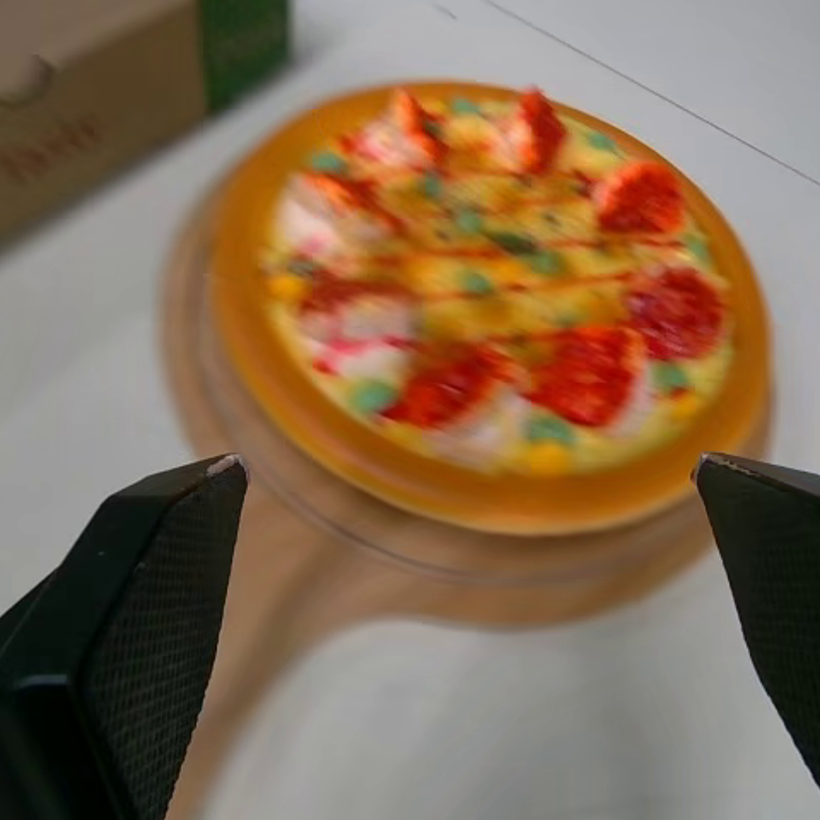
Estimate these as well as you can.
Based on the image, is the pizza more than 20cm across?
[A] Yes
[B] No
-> B
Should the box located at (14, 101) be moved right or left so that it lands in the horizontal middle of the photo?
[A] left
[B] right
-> B
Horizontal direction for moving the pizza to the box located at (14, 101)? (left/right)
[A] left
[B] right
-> A
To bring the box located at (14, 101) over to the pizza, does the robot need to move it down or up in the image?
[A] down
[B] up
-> A
